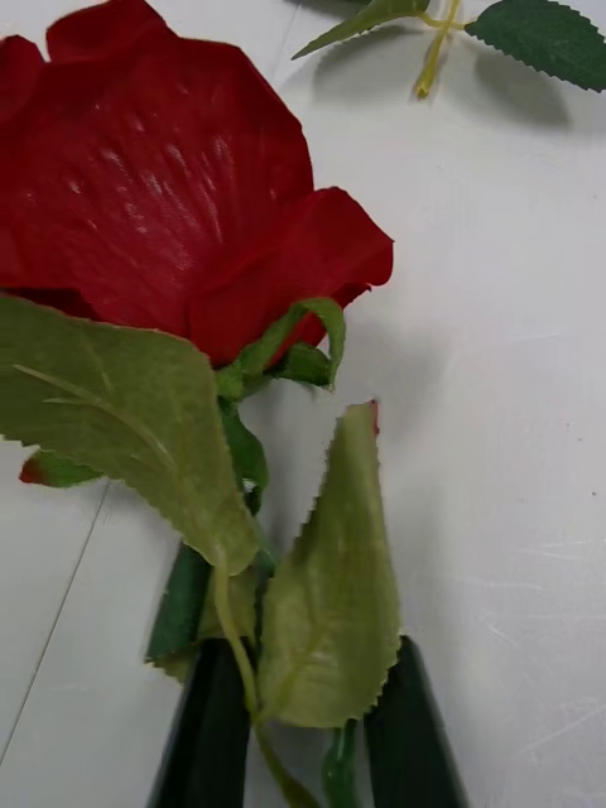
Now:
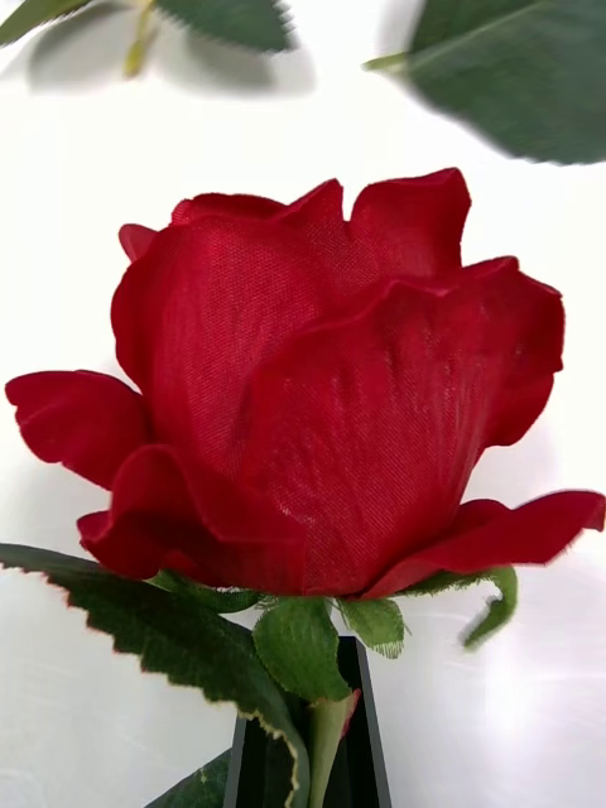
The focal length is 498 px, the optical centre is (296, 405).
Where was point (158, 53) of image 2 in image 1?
[446, 79]
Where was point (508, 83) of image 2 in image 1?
out of view
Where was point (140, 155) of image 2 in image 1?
[426, 178]
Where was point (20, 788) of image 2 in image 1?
out of view
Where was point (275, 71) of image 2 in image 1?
[576, 109]
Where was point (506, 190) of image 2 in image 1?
out of view
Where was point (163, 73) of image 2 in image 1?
[451, 99]
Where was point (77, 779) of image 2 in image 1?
out of view
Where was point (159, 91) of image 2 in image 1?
[447, 116]
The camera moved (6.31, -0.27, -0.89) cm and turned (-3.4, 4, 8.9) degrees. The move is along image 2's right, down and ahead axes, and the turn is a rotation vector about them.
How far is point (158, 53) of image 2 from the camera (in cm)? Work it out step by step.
Match in image 1: (446, 79)
Lens distortion: too large to triangulate
Depth by eye ~ 15.6 cm
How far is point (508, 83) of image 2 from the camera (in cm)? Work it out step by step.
Match in image 1: out of view, so can't triangulate
Depth by eye ~ 13.9 cm
